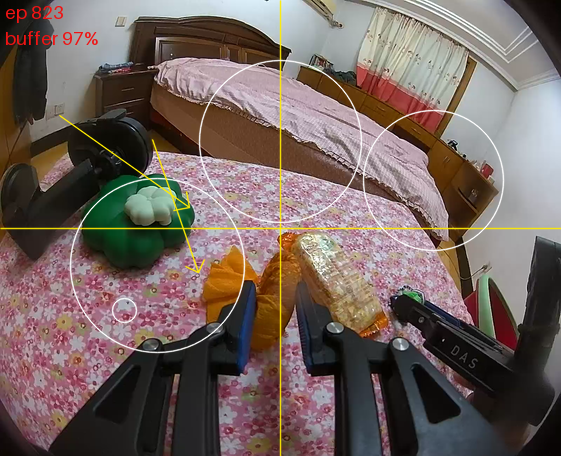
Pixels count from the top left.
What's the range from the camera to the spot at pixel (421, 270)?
22.6cm
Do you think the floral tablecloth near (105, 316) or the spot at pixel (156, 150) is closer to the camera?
the floral tablecloth near (105, 316)
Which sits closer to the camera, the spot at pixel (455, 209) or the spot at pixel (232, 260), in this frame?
the spot at pixel (232, 260)
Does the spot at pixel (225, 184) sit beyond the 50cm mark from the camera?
no
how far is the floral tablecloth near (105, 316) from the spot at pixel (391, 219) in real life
34.6cm
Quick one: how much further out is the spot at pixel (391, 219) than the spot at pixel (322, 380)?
18.0cm
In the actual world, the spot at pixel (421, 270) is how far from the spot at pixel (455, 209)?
255.1cm
